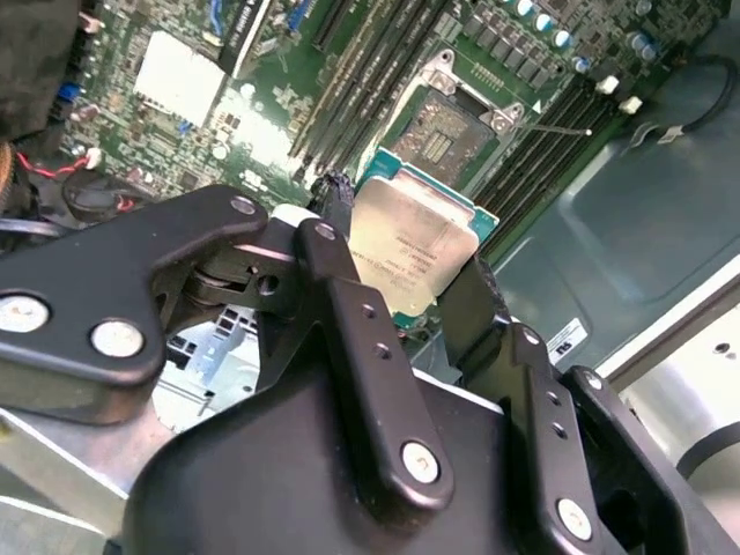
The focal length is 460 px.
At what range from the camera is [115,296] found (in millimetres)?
69

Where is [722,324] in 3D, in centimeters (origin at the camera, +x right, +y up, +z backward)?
(28.6, -4.1, -36.6)

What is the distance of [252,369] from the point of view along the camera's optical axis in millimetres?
304

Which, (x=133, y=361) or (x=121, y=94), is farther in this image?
(x=121, y=94)

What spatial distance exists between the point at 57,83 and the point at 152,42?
2.33 inches

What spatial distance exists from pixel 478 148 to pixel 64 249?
270mm

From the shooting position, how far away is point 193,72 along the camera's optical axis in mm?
276

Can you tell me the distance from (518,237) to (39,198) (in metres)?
0.341

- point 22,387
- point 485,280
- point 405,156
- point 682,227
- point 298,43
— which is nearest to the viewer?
point 22,387

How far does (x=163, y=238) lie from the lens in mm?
85

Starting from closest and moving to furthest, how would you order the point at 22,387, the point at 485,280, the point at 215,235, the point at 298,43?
the point at 22,387 < the point at 215,235 < the point at 485,280 < the point at 298,43

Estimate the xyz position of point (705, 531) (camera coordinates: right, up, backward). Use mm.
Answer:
(62, -47, -83)

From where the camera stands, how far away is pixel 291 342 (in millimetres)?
98

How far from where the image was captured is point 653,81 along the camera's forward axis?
0.278m

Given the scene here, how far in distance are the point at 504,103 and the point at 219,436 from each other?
0.281m

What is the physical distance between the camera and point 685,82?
0.858ft

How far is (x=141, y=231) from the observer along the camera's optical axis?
84 millimetres

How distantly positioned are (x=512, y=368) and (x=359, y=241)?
2.53 inches

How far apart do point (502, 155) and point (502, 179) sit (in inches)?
0.64

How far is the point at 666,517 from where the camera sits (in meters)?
0.084

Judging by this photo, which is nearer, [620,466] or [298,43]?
[620,466]

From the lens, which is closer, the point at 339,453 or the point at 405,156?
the point at 339,453

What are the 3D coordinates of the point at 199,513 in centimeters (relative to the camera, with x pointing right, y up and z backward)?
(-1.9, -2.7, -5.2)
